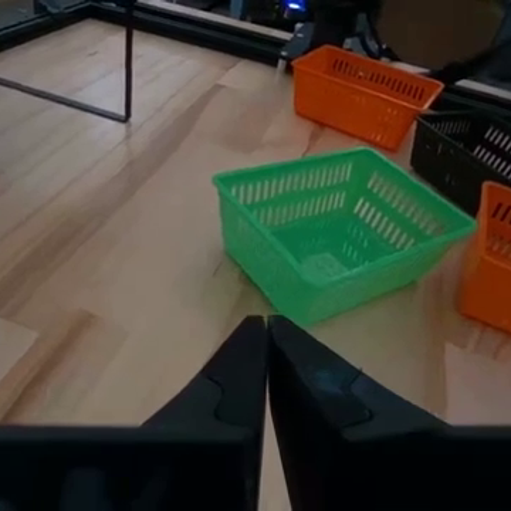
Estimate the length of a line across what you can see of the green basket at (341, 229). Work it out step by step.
Physical size ≈ 16.4 cm
Opposite edges: (230, 255), (462, 212)
Size in the image = √((462 - 230)² + (255 - 212)²) = 236 px
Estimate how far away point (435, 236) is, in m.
0.334
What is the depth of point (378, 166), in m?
0.367
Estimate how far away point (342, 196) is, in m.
0.385
